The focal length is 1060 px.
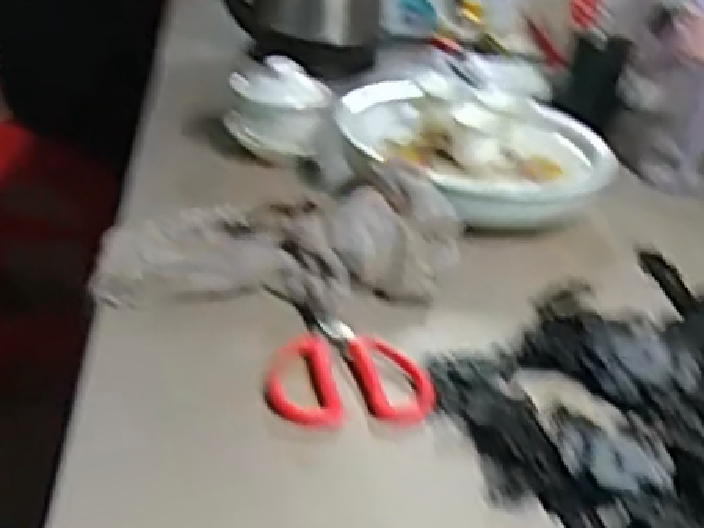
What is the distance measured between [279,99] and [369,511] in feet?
1.49

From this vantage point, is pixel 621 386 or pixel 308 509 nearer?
pixel 308 509

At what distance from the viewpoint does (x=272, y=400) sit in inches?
25.41

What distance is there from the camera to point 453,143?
91.9cm

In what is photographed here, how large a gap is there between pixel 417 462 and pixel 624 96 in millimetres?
680

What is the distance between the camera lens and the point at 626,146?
1.12 meters

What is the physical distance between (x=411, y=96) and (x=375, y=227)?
0.28m

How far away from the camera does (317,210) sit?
2.606ft

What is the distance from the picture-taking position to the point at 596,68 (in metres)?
1.15

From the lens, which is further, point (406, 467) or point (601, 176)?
point (601, 176)

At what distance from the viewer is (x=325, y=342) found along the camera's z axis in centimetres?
70.2

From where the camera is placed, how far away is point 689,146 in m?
1.03

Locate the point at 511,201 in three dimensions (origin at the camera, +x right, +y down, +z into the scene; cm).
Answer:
(13.1, -5.1, 85.3)

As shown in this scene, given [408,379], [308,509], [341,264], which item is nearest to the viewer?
[308,509]

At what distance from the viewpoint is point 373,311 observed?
77.0 centimetres

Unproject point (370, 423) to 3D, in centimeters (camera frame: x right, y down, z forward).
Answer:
(1.2, 9.6, 64.6)

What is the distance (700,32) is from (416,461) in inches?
23.04

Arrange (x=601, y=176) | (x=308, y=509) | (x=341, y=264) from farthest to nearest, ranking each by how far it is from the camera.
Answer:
1. (x=601, y=176)
2. (x=341, y=264)
3. (x=308, y=509)

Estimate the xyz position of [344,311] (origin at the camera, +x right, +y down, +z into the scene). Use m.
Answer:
(-0.005, 0.033, 0.765)

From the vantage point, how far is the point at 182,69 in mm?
1177

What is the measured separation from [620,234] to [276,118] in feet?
1.04

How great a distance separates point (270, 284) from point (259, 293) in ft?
0.03

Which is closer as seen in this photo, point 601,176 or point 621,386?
point 621,386
